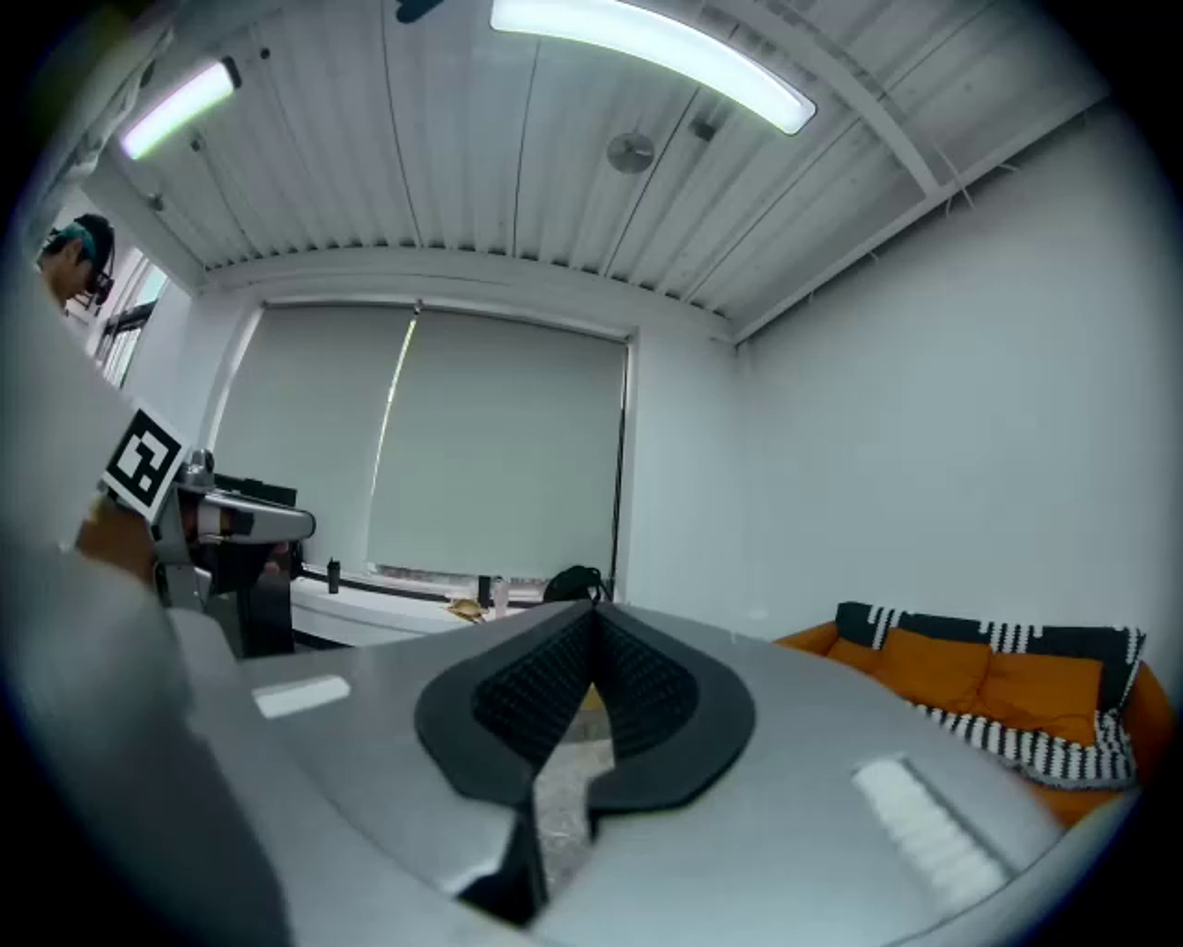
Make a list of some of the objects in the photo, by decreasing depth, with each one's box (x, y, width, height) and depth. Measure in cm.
- grey roller blind: [368, 313, 259, 264]; 185.5 cm
- black backpack: [543, 566, 65, 37]; 163.7 cm

